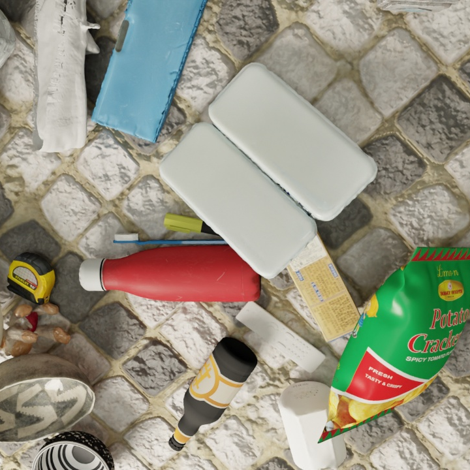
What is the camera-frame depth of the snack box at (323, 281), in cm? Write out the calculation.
Edge pixels: (303, 249), (349, 333)
Actual size across the view ≈ 12.2 cm
Size in pixels = √((349 - 303)² + (333 - 249)²) = 96 px
Focal length ≈ 600 px
Depth = focal length × actual size / size in pixels = 600 × 12.2 / 96 = 76.2 cm
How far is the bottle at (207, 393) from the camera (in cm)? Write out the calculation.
Edge pixels: (244, 343), (171, 448)
Actual size across the view ≈ 17.7 cm
Size in pixels = √((244 - 171)² + (448 - 343)²) = 128 px
Depth = focal length × actual size / size in pixels = 600 × 17.7 / 128 = 83.0 cm
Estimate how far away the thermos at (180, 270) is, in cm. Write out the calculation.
Edge pixels: (78, 275), (260, 276)
Actual size across the view ≈ 23.8 cm
Size in pixels = √((260 - 78)² + (276 - 275)²) = 182 px
Depth = focal length × actual size / size in pixels = 600 × 23.8 / 182 = 78.5 cm
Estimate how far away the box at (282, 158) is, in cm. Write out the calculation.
Edge pixels: (209, 105), (333, 220)
Actual size across the view ≈ 20.0 cm
Size in pixels = √((333 - 209)² + (220 - 105)²) = 169 px
Depth = focal length × actual size / size in pixels = 600 × 20.0 / 169 = 71.0 cm
